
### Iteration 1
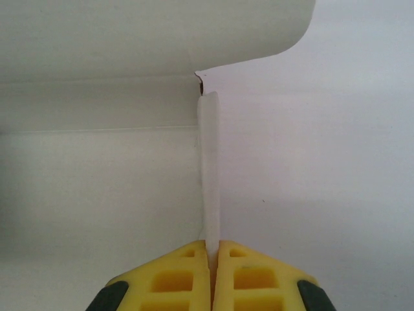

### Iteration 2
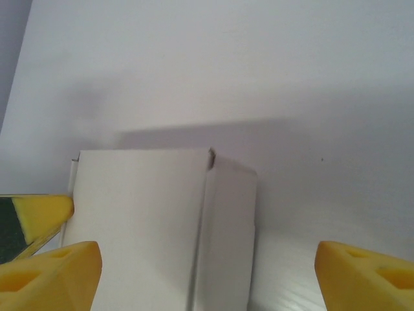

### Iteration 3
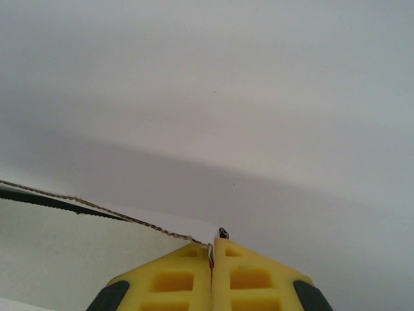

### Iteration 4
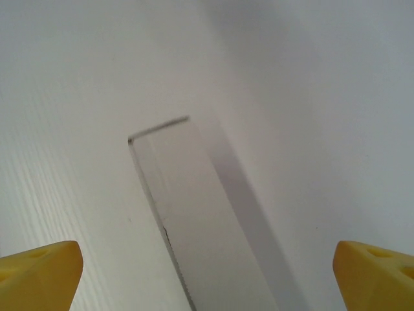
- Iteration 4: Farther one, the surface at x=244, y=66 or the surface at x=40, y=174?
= surface at x=244, y=66
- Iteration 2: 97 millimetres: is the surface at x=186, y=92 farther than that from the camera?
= Yep
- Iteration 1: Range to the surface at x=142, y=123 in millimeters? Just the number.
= 148
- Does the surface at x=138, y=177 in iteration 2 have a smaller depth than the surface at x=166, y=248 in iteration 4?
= Yep
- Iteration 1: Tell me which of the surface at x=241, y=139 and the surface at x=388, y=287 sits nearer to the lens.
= surface at x=388, y=287
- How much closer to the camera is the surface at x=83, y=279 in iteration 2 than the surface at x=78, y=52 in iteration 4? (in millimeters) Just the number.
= 193
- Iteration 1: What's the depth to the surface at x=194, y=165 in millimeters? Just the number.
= 143
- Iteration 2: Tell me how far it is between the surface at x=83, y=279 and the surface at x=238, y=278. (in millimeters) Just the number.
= 77
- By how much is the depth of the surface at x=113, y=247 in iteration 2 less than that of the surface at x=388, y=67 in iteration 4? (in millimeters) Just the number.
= 174
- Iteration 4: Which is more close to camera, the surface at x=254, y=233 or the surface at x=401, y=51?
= surface at x=254, y=233
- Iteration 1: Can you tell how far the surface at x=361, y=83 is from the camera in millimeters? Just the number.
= 179
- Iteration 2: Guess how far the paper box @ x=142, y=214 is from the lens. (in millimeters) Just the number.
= 142
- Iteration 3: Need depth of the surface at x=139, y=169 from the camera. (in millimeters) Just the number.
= 234
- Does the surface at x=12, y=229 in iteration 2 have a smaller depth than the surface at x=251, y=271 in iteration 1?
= Nope
